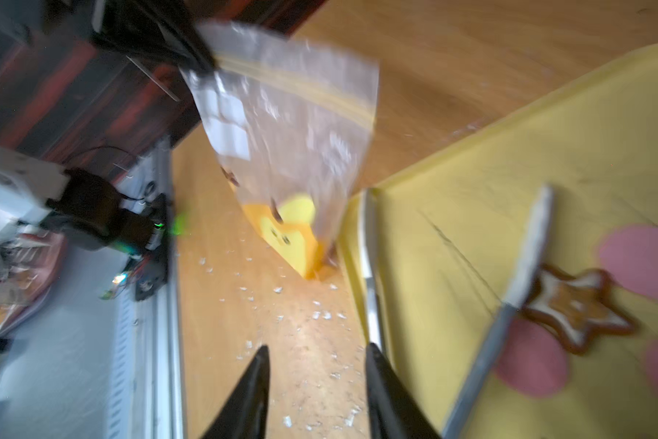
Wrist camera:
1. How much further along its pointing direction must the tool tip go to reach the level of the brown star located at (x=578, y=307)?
approximately 4.8cm
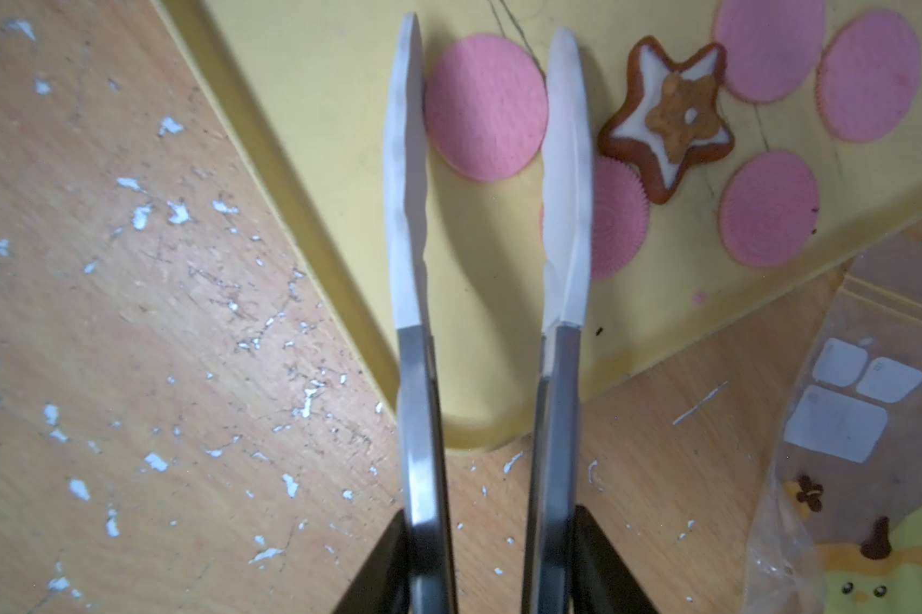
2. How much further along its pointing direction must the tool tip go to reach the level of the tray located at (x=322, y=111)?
approximately 7.5cm
